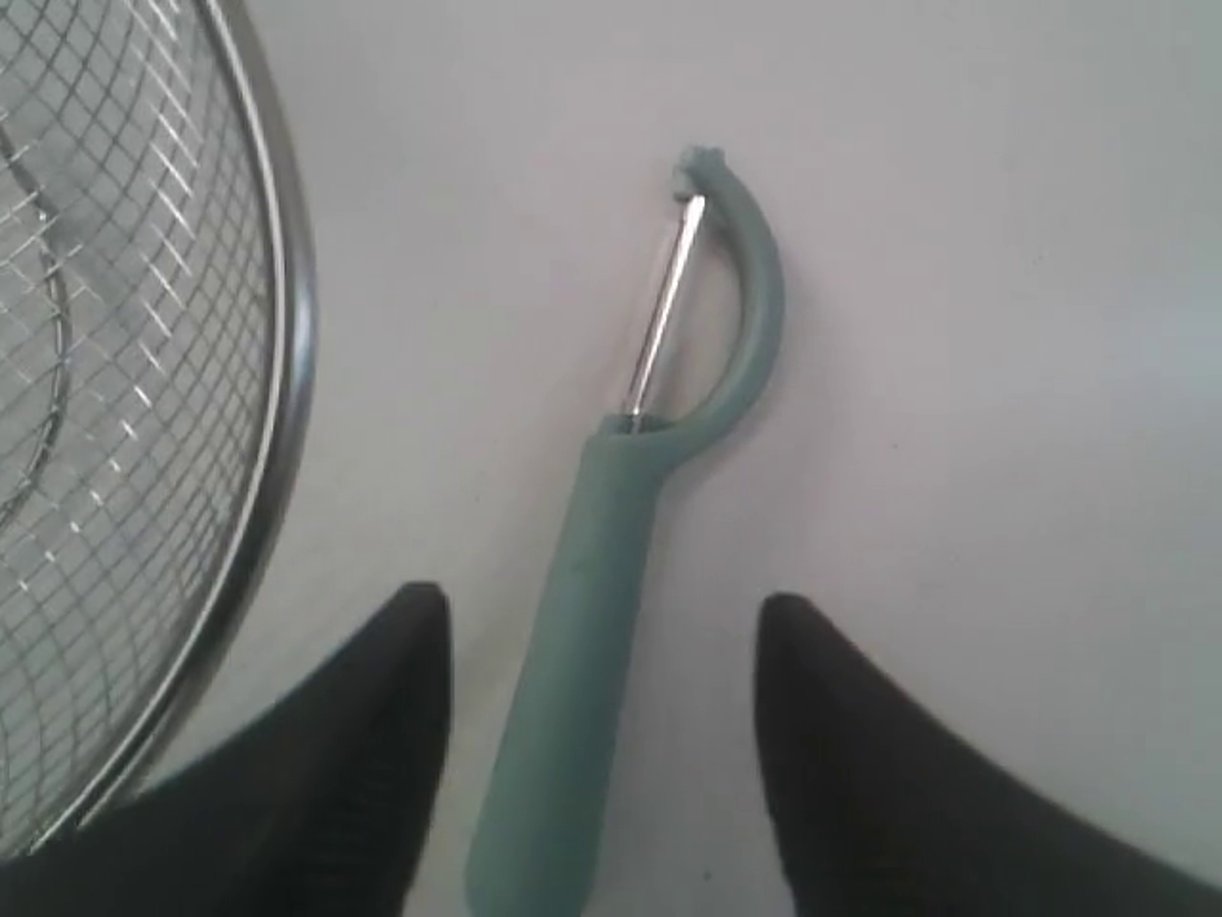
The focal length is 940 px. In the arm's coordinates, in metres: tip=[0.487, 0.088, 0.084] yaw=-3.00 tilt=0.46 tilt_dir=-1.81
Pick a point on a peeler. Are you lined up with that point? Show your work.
Peeler: pixel (594, 612)
Spot straight below the gripper: (540, 604)
Gap right in the picture ≈ 0.010 m
Gap up in the picture ≈ 0.000 m
Picture right, in the arm's axes = (cos(yaw), sin(yaw)) = (cos(-3.00), sin(-3.00)) = (-0.990, -0.141)
Picture up, in the arm's axes = (-sin(yaw), cos(yaw)) = (0.141, -0.990)
Move = gap right × picture right + gap up × picture up = 0.010 × (-0.990, -0.141) + 0.000 × (0.141, -0.990) = (-0.010, -0.001) m
Goal = tip + move = (0.487, 0.088) + (-0.010, -0.001) = (0.477, 0.087) m
Distance to move = √((-0.010)² + (-0.001)²) = 0.010 m
Lined up (within 0.02 m)? 0.010 < 0.02, so yes
